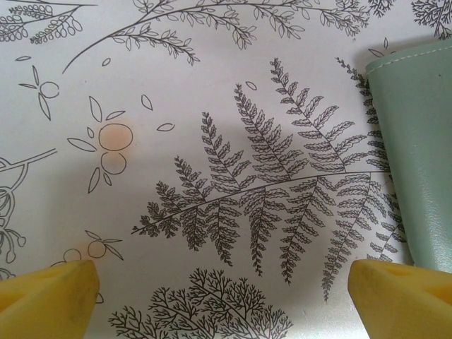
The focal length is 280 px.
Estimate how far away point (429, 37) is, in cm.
12.5
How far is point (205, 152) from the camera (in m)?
0.110
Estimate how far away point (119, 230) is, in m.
0.105
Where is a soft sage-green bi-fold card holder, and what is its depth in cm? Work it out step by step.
Pixel: (410, 80)
Opposite edges: (409, 49), (409, 246)
Span in the image = 246 - 49 = 197 px
True span ≈ 8.3 cm
Depth = focal length × true span / span in the image = 280 × 8.3 / 197 = 11.8 cm
